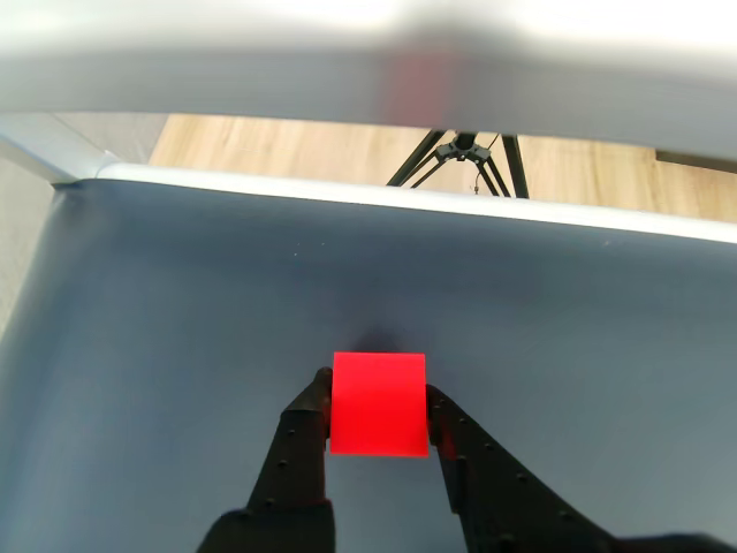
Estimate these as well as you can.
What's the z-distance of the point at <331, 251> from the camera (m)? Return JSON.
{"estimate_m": 0.118}
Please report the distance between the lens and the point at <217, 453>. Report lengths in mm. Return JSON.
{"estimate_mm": 118}
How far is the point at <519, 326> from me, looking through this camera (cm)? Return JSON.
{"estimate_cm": 11.1}
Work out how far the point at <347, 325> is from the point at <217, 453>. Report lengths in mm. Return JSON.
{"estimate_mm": 76}
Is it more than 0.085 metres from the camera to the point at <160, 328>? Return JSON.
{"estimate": true}
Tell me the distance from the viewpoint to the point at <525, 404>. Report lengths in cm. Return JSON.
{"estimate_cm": 11.0}
